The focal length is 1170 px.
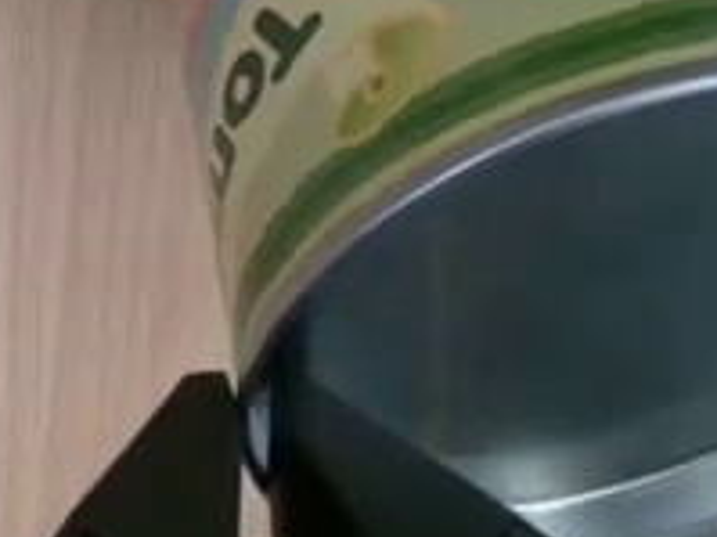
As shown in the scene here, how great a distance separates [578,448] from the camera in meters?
0.147

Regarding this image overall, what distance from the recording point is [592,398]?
147mm

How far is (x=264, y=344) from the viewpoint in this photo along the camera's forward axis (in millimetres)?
101

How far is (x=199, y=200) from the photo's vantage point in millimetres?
192

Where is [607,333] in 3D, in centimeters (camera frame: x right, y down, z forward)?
(2.8, 0.7, 14.5)

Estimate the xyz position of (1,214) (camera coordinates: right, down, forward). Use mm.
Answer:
(-56, -9, 177)

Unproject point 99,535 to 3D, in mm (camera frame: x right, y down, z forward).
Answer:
(-16, 17, 72)

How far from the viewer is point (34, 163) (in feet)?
0.578

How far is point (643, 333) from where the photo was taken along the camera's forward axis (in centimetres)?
14.6

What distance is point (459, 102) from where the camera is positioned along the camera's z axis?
3.87 inches

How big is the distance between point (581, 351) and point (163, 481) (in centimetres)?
7.5

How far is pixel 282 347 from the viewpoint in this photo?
101 mm

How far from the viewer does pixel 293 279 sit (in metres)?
0.099
